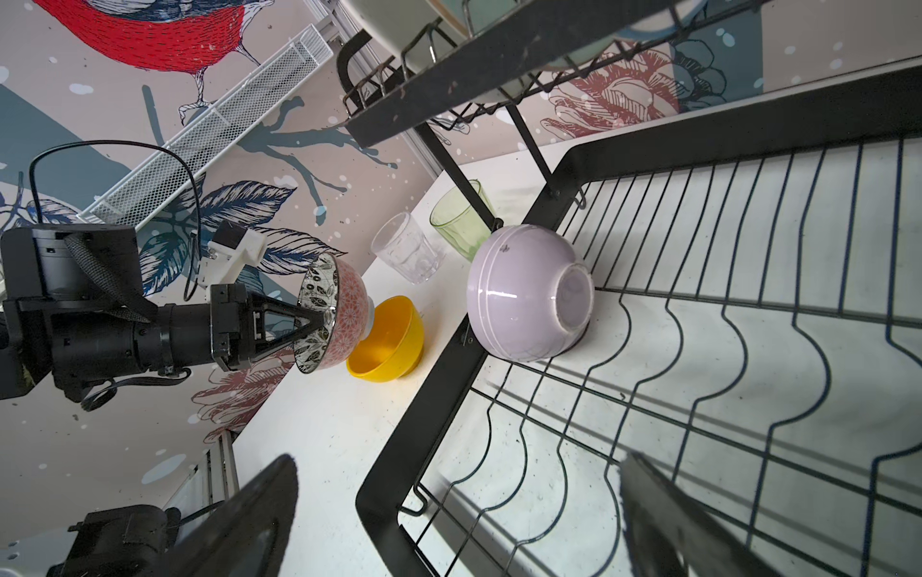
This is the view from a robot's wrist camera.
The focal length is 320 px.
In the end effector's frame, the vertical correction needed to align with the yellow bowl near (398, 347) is 144 mm down.
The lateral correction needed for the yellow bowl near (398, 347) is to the left.
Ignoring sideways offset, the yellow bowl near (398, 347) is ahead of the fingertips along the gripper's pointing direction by 244 mm.
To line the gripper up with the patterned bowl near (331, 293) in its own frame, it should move 137 mm to the left and 82 mm down.
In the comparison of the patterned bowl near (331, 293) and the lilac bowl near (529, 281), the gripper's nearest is the lilac bowl.
